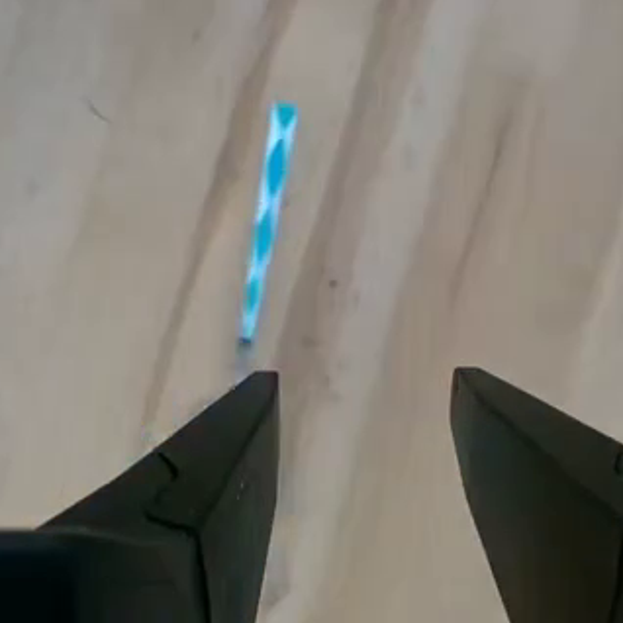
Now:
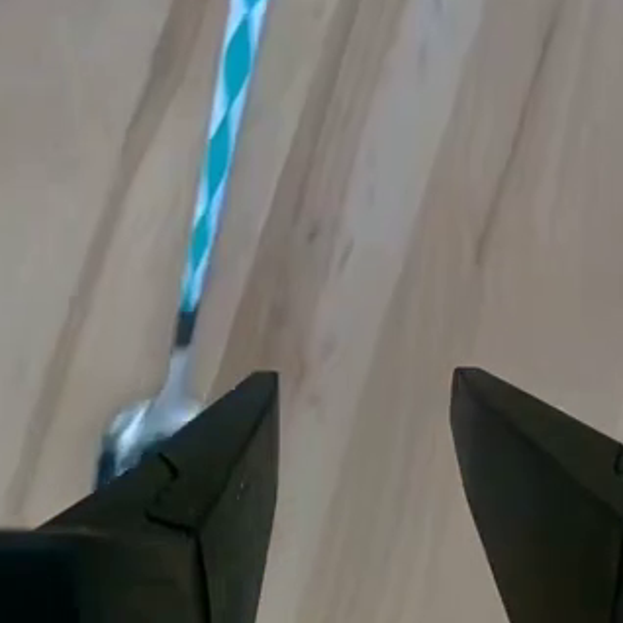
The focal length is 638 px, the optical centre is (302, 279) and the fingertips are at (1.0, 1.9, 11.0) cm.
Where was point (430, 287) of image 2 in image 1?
[419, 320]
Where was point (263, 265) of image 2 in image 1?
[297, 307]
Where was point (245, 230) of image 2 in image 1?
[284, 283]
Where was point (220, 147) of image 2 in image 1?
[266, 228]
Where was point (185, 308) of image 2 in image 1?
[242, 340]
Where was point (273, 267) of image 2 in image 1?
[305, 308]
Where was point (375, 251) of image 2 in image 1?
[378, 295]
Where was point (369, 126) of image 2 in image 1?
[371, 207]
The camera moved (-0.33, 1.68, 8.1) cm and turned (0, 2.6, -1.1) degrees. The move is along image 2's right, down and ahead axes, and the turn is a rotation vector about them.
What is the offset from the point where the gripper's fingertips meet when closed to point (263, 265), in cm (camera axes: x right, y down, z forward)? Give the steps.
Same point in image 1: (297, 307)
Lens distortion: small
Corrected for the turn = (297, 307) rotated by (0, -2.6, 1.1) degrees = (267, 307)
Shift in y = 307 − 265 = 42 px
Pixels from centre = 307 − 279 = 28 px
Depth = (focal length × move down − pixels from centre × move ahead) / shift = (638 × 1.68 − 28 × 8.1) / 42 = (1071.84 − 226.8) / 42 = 845.04 / 42 = 20.1 cm
Right of the camera = (x − centre x) × depth / focal length = (263 − 302) × 20.1 / 638 = -1.2 cm
Down from the camera = (y − centre y) × depth / focal length = (265 − 279) × 20.1 / 638 = -0.4 cm
From the fingertips = (right, down, depth) − fingertips = (-1.2, -0.4, 20.1) − (1.0, 1.9, 11.0) = (-2.2, -2.3, 9.1) cm
Would the fingertips close on that exact spot? no
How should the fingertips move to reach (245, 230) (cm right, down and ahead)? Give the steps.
Same point in image 1: (284, 283)
Lens distortion: small
Corrected for the turn = (284, 283) rotated by (0, -2.6, 1.1) degrees = (255, 282)
Shift in y = 282 − 230 = 52 px
Pixels from centre = 282 − 279 = 3 px
Depth = (focal length × move down − pixels from centre × move ahead) / shift = (638 × 1.68 − 3 × 8.1) / 52 = (1071.84 − 24.3) / 52 = 1047.54 / 52 = 20.1 cm
Right of the camera = (x − centre x) × depth / focal length = (245 − 302) × 20.1 / 638 = -1.8 cm
Down from the camera = (y − centre y) × depth / focal length = (230 − 279) × 20.1 / 638 = -1.5 cm
From the fingertips = (right, down, depth) − fingertips = (-1.8, -1.5, 20.1) − (1.0, 1.9, 11.0) = (-2.8, -3.4, 9.1) cm
Would the fingertips close on that exact spot? no
